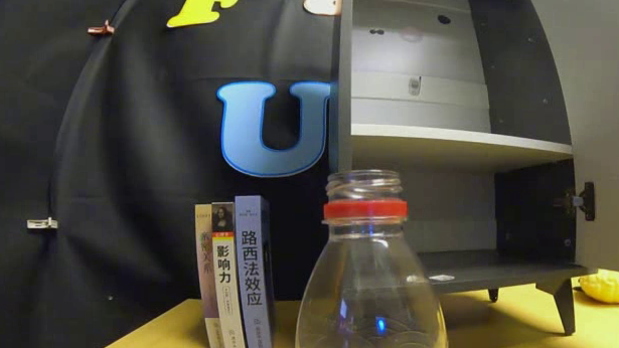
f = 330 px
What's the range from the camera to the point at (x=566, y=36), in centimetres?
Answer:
About 35.8 cm.
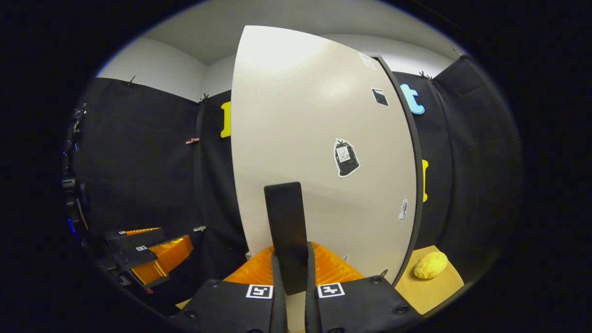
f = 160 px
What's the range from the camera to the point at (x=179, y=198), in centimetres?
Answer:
About 83.7 cm.
